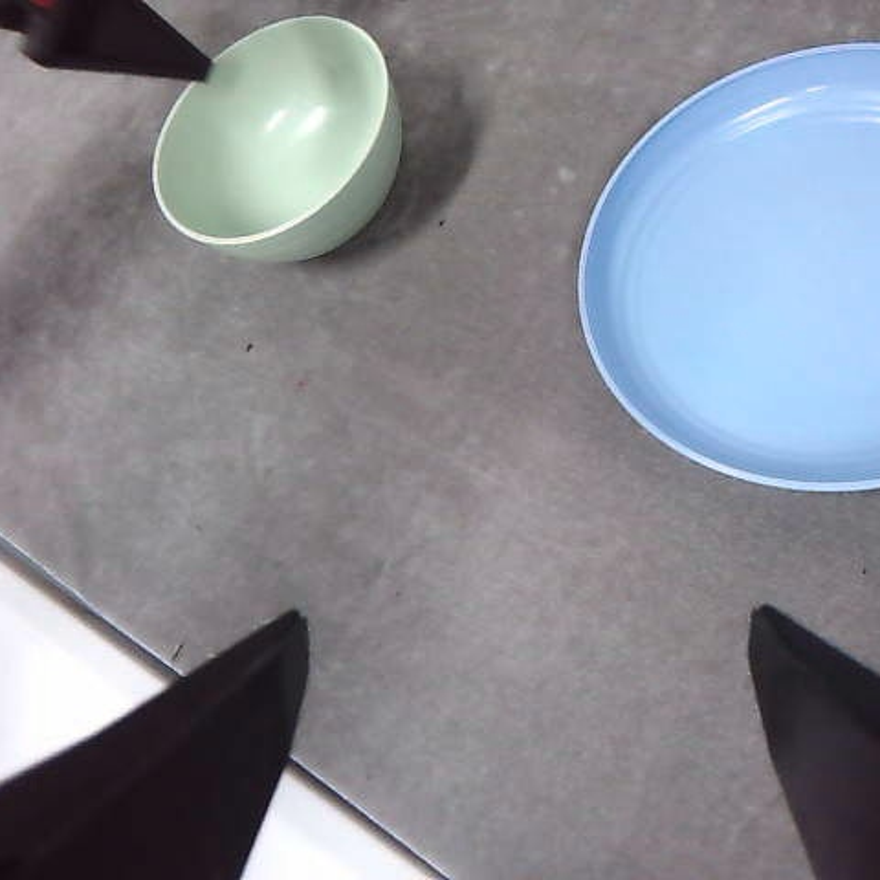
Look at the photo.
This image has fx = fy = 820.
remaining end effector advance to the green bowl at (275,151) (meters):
0.389
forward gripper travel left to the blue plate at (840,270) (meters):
0.244
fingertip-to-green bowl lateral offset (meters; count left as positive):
+0.142
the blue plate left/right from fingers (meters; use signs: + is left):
-0.130
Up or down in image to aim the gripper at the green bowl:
up
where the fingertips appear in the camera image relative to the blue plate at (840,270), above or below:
below
